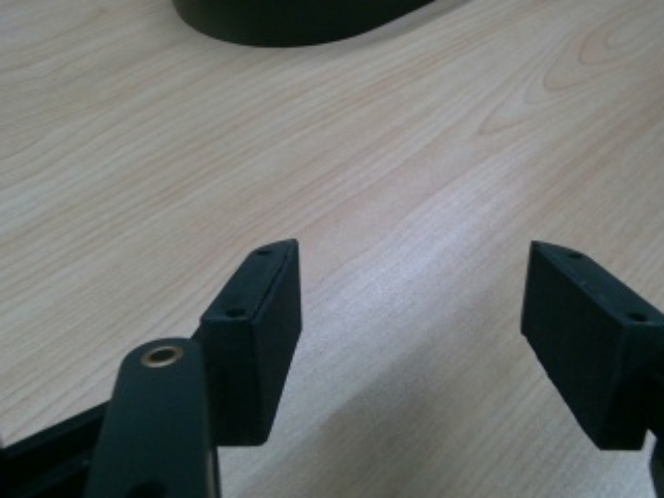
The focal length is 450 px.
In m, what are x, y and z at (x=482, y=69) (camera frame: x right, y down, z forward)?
(0.073, -0.087, 0.210)

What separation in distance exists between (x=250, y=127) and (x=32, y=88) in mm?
117

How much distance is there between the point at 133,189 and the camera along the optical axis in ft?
0.59

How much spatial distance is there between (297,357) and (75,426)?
73 millimetres

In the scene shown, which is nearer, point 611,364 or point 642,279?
point 611,364

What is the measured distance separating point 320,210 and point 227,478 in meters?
0.09

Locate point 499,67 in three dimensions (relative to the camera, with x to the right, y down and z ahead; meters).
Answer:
(0.081, -0.088, 0.210)

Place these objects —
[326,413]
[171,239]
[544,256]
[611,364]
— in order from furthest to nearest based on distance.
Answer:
1. [171,239]
2. [326,413]
3. [544,256]
4. [611,364]

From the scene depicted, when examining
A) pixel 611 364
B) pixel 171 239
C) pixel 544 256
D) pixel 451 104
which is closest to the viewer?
pixel 611 364

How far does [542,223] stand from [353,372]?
0.281 ft

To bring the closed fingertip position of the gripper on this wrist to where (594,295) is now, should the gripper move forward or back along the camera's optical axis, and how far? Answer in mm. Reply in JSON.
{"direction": "back", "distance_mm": 39}

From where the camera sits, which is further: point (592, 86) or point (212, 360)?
point (592, 86)

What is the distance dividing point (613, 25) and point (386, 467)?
0.808 ft

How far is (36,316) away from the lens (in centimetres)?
15.0

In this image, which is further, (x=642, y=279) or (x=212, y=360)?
(x=642, y=279)

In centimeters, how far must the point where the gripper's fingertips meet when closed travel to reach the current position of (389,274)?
3.6

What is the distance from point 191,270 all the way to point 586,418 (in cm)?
12.4

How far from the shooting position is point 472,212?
0.16 metres

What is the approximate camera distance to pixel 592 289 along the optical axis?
0.07 metres

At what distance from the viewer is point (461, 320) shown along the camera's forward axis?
0.444 ft

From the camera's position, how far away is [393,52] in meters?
0.22

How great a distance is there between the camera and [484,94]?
7.84 inches

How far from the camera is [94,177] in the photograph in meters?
0.19

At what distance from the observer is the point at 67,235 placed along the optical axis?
0.17 metres

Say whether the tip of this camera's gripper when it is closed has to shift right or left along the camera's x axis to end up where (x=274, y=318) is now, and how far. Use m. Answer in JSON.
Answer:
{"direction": "left", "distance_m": 0.030}

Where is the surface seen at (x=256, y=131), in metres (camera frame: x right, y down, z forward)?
(-0.032, -0.050, 0.196)

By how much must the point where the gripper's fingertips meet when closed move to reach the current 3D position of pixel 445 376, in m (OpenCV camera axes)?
(0.013, 0.030, 0.014)
